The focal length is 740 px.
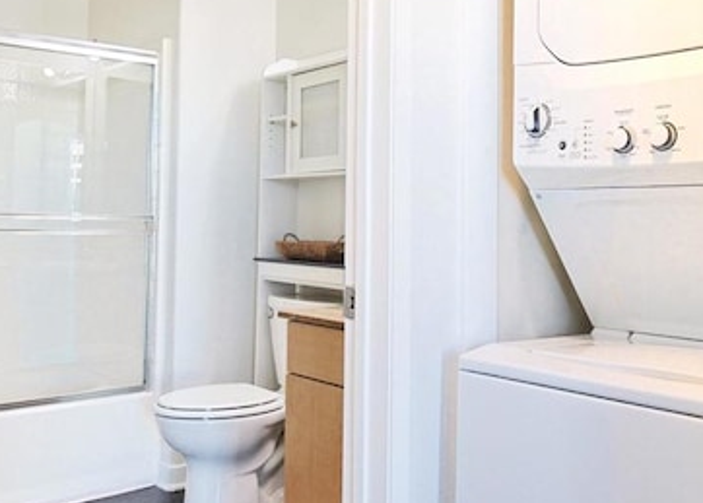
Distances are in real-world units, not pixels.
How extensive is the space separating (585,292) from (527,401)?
0.35 metres

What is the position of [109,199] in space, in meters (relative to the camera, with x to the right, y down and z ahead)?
(-1.09, -0.23, 3.30)

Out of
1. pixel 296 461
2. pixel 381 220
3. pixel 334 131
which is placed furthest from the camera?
pixel 334 131

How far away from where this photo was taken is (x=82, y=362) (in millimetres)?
3269

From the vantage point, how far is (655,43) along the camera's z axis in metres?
1.14

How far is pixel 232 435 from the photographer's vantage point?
2.47m

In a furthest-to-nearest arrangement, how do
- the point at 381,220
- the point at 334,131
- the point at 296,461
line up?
the point at 334,131
the point at 296,461
the point at 381,220

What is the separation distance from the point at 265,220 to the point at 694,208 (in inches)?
92.6

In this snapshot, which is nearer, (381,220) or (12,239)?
(381,220)

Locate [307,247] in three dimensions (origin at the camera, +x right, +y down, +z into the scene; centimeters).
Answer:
(-18, -1, 295)

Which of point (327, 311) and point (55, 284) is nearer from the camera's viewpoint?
point (327, 311)

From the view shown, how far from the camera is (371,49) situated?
4.25 feet

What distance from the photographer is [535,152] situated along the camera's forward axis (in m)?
1.28

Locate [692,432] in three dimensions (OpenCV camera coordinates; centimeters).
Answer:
(43, 23, 94)

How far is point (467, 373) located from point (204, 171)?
2.26 m

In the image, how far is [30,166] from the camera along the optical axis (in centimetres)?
318

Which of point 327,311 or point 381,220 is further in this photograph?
point 327,311

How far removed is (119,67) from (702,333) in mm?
2737

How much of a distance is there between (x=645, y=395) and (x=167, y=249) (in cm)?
252

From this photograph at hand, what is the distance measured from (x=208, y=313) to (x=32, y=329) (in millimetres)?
791

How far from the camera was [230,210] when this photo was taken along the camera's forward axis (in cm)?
333

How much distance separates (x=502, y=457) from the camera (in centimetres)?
116

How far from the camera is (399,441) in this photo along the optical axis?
1277mm
